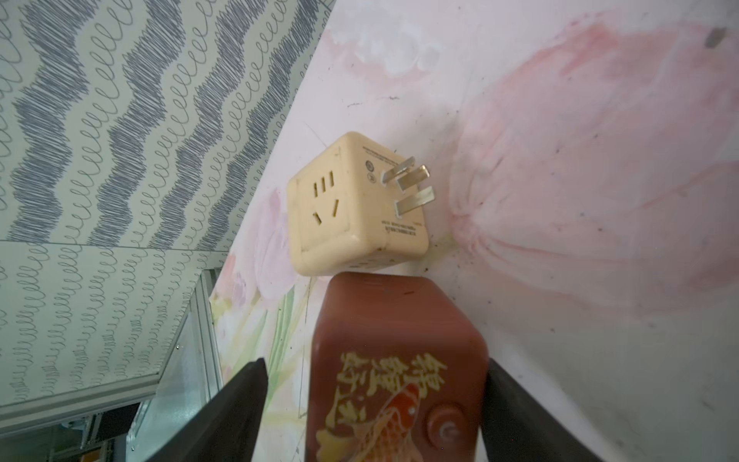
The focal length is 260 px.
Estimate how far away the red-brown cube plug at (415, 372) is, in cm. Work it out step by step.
Actual span ≈ 5.1 cm
Edges: (310, 365), (485, 378)
Span in pixels = √((485 - 310)² + (378 - 365)²) = 175 px
Depth = focal length × actual span / span in pixels = 260 × 5.1 / 175 = 7.6 cm
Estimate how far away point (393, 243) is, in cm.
11.8
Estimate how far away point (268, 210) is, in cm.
29.0
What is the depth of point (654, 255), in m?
0.088
